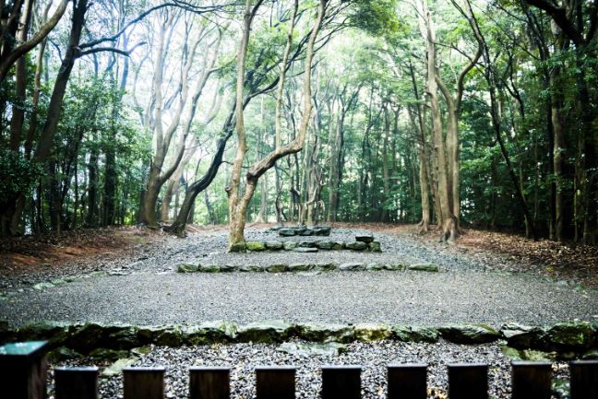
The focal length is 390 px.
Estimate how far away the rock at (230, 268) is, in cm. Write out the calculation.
Opposite edges: (220, 268), (238, 268)
Actual size ≈ 34.8 cm
Size in pixels = 238 − 220 = 18 px
Depth = focal length × actual size ÷ size in pixels = 390 × 34.8 ÷ 18 = 754.0 cm
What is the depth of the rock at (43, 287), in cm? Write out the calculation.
Opposite edges: (33, 288), (52, 283)
Actual size ≈ 28.1 cm
Size in pixels = √((52 − 33)² + (288 − 283)²) = 20 px
Depth = focal length × actual size ÷ size in pixels = 390 × 28.1 ÷ 20 = 548.0 cm
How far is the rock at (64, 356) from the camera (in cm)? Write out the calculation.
Opposite edges: (47, 358), (81, 354)
Actual size ≈ 28.9 cm
Size in pixels = √((81 − 47)² + (358 − 354)²) = 34 px
Depth = focal length × actual size ÷ size in pixels = 390 × 28.9 ÷ 34 = 331.5 cm
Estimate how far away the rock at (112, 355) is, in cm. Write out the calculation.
Opposite edges: (89, 354), (128, 355)
Actual size ≈ 34.6 cm
Size in pixels = √((128 − 89)² + (355 − 354)²) = 39 px
Depth = focal length × actual size ÷ size in pixels = 390 × 34.6 ÷ 39 = 346.0 cm
